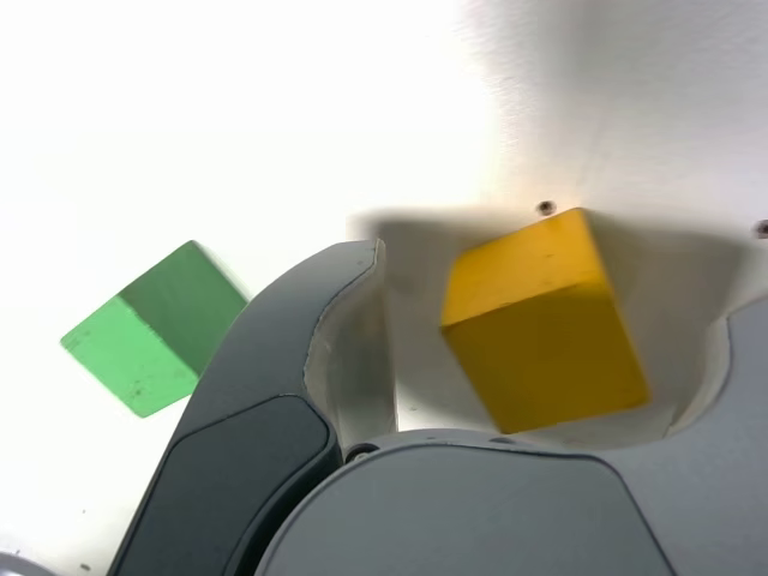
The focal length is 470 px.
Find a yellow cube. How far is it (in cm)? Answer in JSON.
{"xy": [534, 330], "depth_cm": 11.1}
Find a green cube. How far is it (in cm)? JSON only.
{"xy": [148, 345], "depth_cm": 14.9}
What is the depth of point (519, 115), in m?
0.126
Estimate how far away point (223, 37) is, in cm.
13.3
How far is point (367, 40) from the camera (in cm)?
12.5
